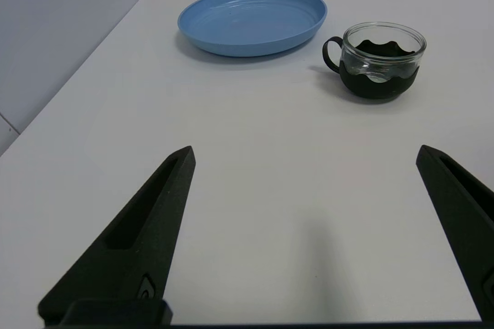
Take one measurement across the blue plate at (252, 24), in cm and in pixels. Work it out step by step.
Real span ≈ 18.8 cm
Edges: (179, 28), (319, 28)
Apparent span = 319 - 179 = 140 px
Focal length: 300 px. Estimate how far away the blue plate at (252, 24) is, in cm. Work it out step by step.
Distance from the camera = focal length × real span / apparent span = 300 × 18.8 / 140 = 40.3 cm
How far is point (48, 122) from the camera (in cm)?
30.1
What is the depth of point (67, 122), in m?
0.299
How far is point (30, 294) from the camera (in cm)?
17.9
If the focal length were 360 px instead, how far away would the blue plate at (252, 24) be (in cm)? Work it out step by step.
Distance from the camera = focal length × real span / apparent span = 360 × 18.8 / 140 = 48.3 cm
